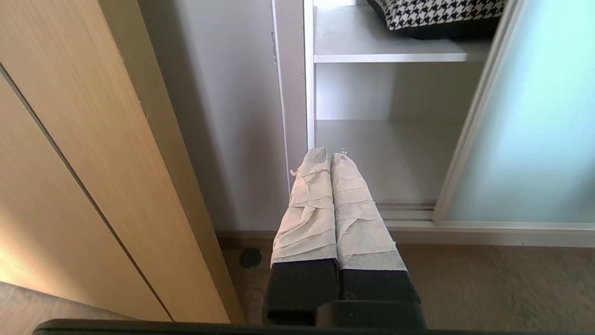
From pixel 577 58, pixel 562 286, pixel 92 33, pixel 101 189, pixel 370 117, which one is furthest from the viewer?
pixel 370 117

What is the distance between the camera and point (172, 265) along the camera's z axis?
50.7cm

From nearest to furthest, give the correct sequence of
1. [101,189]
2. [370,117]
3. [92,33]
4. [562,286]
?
1. [92,33]
2. [101,189]
3. [562,286]
4. [370,117]

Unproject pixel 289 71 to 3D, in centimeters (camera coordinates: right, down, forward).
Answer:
(-2.0, -19.2, 57.9)

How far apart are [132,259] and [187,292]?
4.68 inches

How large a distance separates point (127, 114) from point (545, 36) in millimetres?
670

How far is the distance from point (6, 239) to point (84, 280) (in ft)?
0.557

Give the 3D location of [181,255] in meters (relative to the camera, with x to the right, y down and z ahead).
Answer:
(-0.184, 0.131, 0.470)

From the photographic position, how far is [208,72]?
1.879ft

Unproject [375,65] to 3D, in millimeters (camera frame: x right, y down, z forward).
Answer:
(285, -397, 1129)

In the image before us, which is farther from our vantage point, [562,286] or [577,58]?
[562,286]

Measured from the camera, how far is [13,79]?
31.3 cm

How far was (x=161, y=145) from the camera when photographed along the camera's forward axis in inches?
12.63

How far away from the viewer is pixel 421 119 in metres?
1.252

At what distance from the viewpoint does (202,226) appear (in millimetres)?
439

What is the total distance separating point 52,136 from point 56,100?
0.069 meters

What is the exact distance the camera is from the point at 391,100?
4.037ft

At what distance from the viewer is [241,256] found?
892 mm

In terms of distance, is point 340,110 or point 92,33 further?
point 340,110

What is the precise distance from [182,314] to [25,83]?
53.9cm

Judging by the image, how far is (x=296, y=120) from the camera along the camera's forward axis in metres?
0.653

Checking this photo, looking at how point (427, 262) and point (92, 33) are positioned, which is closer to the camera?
point (92, 33)

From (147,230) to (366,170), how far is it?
77.0cm
